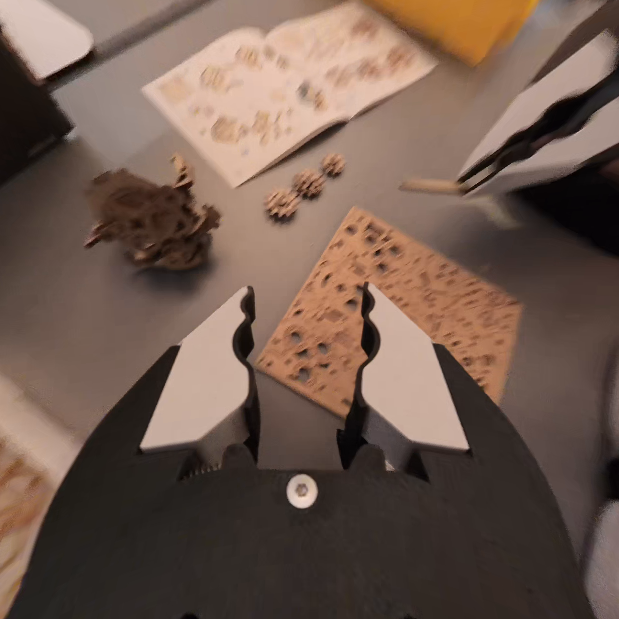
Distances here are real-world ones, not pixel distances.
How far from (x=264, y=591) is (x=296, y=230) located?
0.726ft

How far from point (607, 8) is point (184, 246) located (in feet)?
0.99

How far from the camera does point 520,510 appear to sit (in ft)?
0.17

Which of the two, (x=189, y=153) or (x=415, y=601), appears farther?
(x=189, y=153)

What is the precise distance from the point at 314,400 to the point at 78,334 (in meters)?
0.17

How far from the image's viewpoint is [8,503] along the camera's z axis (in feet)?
0.47

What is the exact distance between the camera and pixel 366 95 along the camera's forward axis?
286 millimetres

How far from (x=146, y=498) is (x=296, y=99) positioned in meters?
0.32

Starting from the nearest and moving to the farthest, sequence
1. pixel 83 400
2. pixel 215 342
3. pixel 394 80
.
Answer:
pixel 215 342 < pixel 83 400 < pixel 394 80

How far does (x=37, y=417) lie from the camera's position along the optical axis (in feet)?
0.52

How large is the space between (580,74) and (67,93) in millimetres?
397

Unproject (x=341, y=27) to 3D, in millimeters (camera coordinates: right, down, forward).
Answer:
(40, -346, 318)

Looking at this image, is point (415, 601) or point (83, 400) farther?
point (83, 400)

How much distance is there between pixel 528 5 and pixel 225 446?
1.609 ft

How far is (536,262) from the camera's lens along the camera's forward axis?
0.853ft

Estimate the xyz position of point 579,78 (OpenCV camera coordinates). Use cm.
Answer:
(17.0, -14.5, 16.3)

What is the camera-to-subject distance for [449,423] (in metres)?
0.07

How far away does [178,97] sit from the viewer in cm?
24.8

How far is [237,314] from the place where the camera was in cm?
10.7

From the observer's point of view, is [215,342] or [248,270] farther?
[248,270]

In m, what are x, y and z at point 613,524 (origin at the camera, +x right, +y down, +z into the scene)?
(0.222, 0.156, 0.190)

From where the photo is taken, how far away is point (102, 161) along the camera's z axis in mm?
220

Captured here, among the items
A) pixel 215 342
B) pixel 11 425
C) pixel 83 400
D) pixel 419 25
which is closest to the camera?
pixel 215 342
